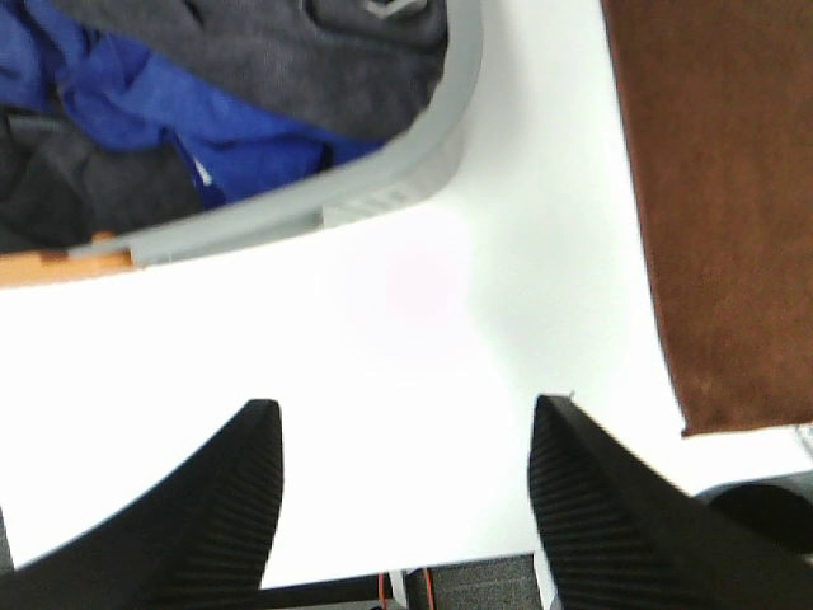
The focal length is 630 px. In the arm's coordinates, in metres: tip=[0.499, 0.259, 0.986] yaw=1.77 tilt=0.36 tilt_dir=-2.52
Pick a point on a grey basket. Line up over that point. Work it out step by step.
Grey basket: at (292, 210)
Going straight down, the gripper lands at: (459, 316)
Offset right in the picture ~ -0.046 m
Offset up in the picture ~ 0.049 m
Picture right, in the arm's axes = (cos(yaw), sin(yaw)) = (cos(1.77), sin(1.77)) = (-0.198, 0.980)
Picture up, in the arm's axes = (-sin(yaw), cos(yaw)) = (-0.980, -0.198)
Move = offset right * picture right + offset up * picture up = -0.046 * (-0.198, 0.980) + 0.049 * (-0.980, -0.198) = (-0.039, -0.055) m
Goal = tip + move = (0.499, 0.259) + (-0.039, -0.055) = (0.460, 0.204) m
Length of the move = sqrt((-0.039)**2 + (-0.055)**2) = 0.067 m
Lined up already (within 0.02 m)? 0.067 >= 0.02, so no
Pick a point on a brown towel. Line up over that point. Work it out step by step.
Brown towel: at (715, 73)
Going straight down, the gripper lands at: (459, 316)
Offset right in the picture ~ 0.138 m
Offset up in the picture ~ 0.139 m
Picture right, in the arm's axes = (cos(yaw), sin(yaw)) = (cos(1.77), sin(1.77)) = (-0.198, 0.980)
Picture up, in the arm's axes = (-sin(yaw), cos(yaw)) = (-0.980, -0.198)
Move = offset right * picture right + offset up * picture up = 0.138 * (-0.198, 0.980) + 0.139 * (-0.980, -0.198) = (-0.164, 0.108) m
Goal = tip + move = (0.499, 0.259) + (-0.164, 0.108) = (0.335, 0.367) m
Length of the move = sqrt((-0.164)**2 + 0.108**2) = 0.196 m
Lined up already (within 0.02 m)? 0.196 >= 0.02, so no
